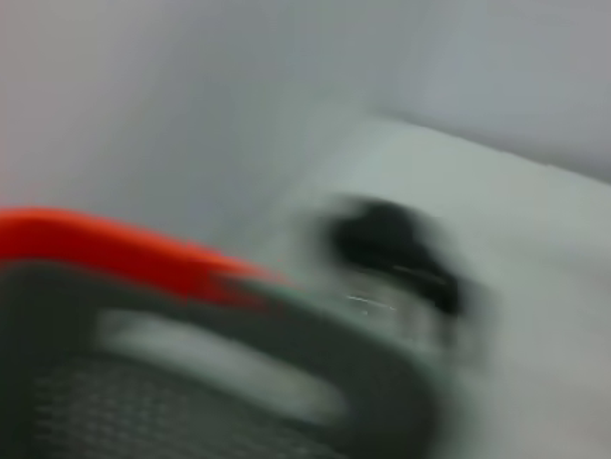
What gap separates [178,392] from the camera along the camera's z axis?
1.321ft

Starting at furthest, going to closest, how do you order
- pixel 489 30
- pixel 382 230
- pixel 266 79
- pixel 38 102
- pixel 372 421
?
pixel 489 30
pixel 266 79
pixel 382 230
pixel 38 102
pixel 372 421

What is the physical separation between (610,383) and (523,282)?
11.8 cm

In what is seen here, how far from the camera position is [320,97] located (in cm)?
78.5

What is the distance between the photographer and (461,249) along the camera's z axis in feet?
2.441

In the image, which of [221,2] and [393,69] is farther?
[393,69]

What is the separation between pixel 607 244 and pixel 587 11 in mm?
218

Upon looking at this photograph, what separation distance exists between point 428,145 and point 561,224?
16.6 centimetres

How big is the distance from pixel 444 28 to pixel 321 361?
589 millimetres

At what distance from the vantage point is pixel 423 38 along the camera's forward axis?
88.3 centimetres

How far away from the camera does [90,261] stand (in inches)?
15.07

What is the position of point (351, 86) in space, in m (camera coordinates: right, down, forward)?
(0.044, -0.139, 0.841)

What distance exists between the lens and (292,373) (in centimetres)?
36.9

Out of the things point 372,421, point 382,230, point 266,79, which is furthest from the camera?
point 266,79

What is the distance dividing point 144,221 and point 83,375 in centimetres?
18.6

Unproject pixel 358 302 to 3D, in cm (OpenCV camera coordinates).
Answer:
(3.4, 4.6, 54.6)

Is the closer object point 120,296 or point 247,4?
point 120,296

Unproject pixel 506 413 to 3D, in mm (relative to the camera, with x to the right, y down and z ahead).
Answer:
(135, 125, 587)

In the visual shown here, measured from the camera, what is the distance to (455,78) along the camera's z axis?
89.3 cm

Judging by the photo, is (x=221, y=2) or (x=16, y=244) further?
(x=221, y=2)

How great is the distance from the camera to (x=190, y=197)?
63.9cm

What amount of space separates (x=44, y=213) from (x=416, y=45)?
1.904 ft

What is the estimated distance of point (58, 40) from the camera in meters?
0.438
